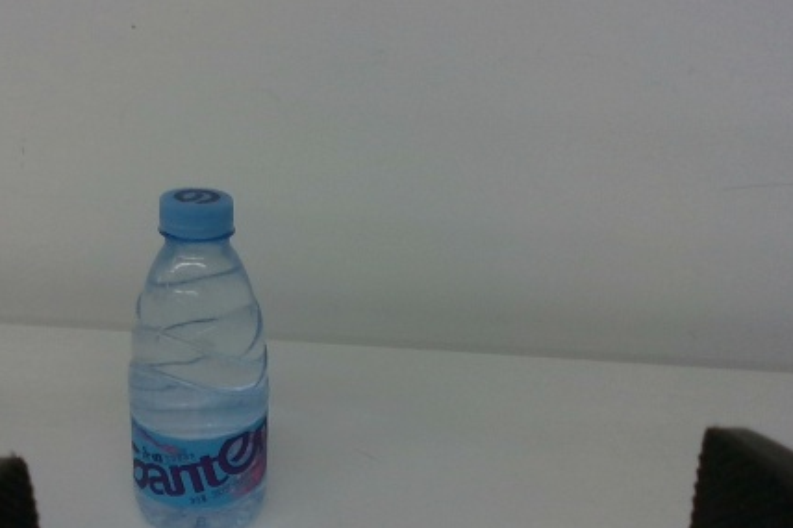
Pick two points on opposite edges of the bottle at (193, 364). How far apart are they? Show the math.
Physical span ≈ 6.0 cm
Edge pixels: (130, 364), (265, 364)
Apparent span = 265 − 130 = 135 px
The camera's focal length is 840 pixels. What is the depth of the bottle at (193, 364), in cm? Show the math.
Depth = focal length × physical span ÷ apparent span = 840 × 6.0 ÷ 135 = 37.3 cm
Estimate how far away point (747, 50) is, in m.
0.563
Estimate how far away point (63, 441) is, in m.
0.470
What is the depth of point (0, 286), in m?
0.652
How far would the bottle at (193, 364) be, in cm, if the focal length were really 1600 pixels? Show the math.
Depth = focal length × physical span ÷ apparent span = 1600 × 6.0 ÷ 135 = 71.1 cm
